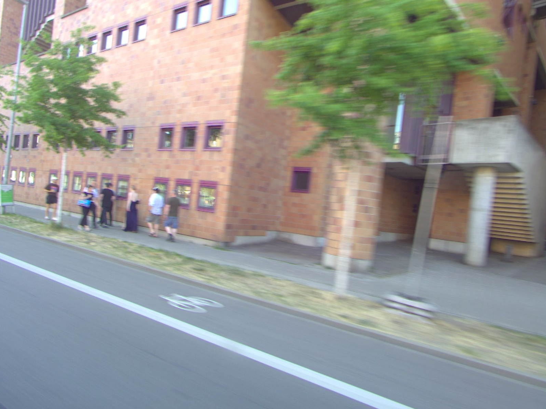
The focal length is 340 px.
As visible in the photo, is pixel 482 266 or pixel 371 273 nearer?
pixel 371 273

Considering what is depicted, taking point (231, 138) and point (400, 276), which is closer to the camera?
point (400, 276)

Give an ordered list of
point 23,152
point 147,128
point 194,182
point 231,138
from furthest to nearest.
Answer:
1. point 23,152
2. point 147,128
3. point 194,182
4. point 231,138

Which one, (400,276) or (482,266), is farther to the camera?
(482,266)

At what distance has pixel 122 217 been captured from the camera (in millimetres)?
13736

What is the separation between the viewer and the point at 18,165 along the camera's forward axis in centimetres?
1928

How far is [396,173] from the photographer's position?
15.8 meters

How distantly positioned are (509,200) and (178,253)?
1293 centimetres

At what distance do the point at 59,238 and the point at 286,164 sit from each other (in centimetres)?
852

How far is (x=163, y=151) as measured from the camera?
12.7 m

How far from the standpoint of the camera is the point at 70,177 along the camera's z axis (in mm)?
16137

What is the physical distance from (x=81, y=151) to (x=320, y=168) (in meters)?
9.37

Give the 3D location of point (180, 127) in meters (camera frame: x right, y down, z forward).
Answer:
(-3.42, -2.71, 12.36)

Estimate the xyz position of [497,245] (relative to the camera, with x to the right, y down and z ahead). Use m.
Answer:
(11.18, 1.99, 17.16)

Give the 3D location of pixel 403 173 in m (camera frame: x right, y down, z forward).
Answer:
(5.96, -1.34, 15.74)

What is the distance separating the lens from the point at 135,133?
13.7 meters

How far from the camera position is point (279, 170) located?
1369cm

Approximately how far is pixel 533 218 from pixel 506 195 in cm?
244

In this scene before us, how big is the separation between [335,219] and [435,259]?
5.79 metres

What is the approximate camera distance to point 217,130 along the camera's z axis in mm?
12513

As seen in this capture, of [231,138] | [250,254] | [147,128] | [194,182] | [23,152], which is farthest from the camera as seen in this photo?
[23,152]

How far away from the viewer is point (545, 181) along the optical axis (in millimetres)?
16125

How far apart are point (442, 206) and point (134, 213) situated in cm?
1324
